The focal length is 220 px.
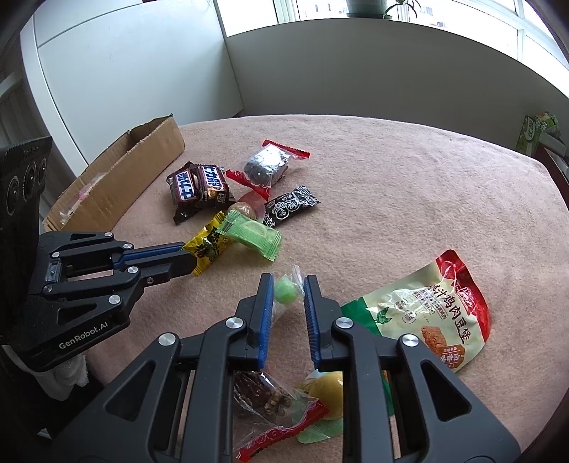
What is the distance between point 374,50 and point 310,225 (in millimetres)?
646

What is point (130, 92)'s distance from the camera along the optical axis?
349mm

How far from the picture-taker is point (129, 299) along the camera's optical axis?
93 millimetres

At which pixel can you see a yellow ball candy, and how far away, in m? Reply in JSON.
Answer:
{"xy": [328, 388], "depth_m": 0.082}

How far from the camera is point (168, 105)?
470mm

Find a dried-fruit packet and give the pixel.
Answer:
[263, 391]

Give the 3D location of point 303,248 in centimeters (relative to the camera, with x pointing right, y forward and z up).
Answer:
(1.3, 15.9, -1.7)

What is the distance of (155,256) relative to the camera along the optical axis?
12.6cm

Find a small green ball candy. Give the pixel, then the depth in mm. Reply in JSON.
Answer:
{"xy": [285, 292], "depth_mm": 112}

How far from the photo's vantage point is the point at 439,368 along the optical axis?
0.046 meters

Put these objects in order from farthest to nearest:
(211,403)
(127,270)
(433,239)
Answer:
1. (433,239)
2. (127,270)
3. (211,403)

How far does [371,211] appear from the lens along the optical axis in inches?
6.73

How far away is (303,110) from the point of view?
0.714 meters

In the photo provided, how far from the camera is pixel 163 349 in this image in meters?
0.056

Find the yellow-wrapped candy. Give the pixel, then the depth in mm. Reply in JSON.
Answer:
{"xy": [210, 245], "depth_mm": 155}

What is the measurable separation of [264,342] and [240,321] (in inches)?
0.48

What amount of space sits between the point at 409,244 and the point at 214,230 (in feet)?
0.475

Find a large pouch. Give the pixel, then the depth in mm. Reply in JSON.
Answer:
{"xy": [426, 310], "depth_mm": 98}

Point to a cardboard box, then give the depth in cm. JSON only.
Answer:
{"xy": [117, 171], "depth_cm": 20.9}

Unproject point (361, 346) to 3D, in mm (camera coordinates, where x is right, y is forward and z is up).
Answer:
(26, 63, -41)

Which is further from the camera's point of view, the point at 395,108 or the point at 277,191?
the point at 395,108

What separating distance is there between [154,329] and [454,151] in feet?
1.195

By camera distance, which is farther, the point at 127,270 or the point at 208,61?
the point at 208,61
